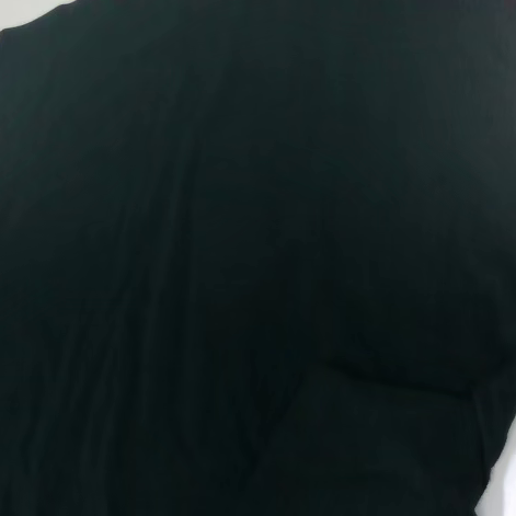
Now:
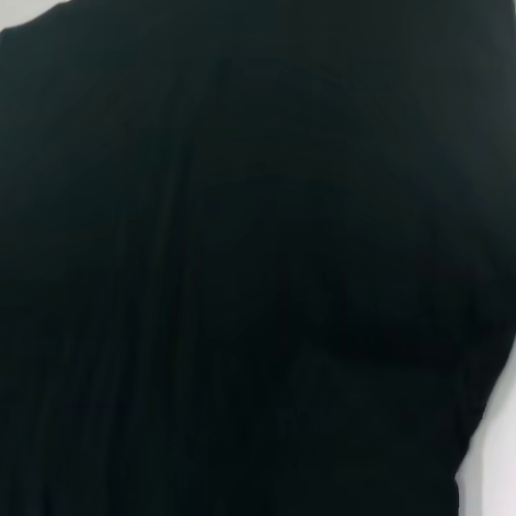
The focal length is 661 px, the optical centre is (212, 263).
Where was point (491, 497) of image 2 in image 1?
out of view
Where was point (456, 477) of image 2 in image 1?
[476, 509]
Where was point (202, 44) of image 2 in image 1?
[207, 50]
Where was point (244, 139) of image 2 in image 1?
[251, 149]
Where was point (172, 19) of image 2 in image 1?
[177, 24]
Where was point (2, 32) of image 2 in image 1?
[1, 33]
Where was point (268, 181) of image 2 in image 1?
[276, 193]
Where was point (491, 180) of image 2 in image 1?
[510, 199]
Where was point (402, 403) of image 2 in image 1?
[418, 431]
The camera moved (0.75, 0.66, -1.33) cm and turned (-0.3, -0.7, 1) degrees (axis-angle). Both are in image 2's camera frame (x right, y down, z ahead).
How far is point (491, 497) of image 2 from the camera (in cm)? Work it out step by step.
In image 1: out of view, so can't triangulate
Depth by eye ≈ 26.5 cm
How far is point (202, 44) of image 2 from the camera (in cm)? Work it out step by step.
In image 1: (207, 50)
Lens distortion: small
Without the rotation = (207, 50) rotated by (0.3, 0.7, -1) degrees = (211, 46)
Parallax in x = 211 - 202 = 9 px, too small to triangulate
Depth by eye ≈ 51.9 cm
